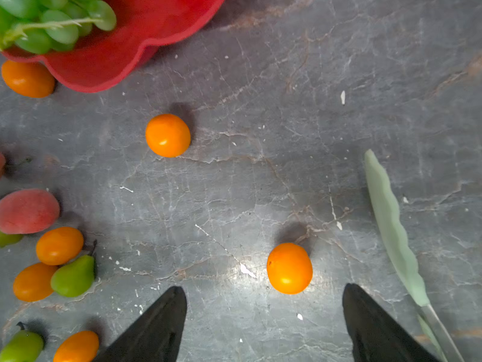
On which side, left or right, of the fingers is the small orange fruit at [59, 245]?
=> left
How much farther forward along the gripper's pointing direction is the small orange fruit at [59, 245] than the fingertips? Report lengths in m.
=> 0.081 metres
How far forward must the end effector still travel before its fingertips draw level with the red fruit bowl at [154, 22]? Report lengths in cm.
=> 15.6 centimetres
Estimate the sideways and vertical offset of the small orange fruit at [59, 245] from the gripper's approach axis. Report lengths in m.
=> left by 0.184 metres / down by 0.046 metres
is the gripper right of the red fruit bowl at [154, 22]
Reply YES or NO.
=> YES
